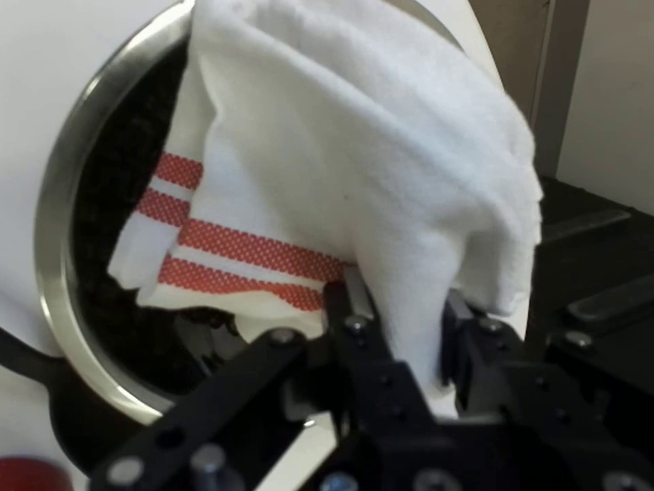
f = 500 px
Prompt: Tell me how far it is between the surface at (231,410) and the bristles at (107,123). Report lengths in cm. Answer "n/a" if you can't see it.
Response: n/a

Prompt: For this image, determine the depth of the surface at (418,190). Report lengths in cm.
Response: 13.6 cm

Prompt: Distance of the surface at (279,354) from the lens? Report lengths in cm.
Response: 11.4 cm

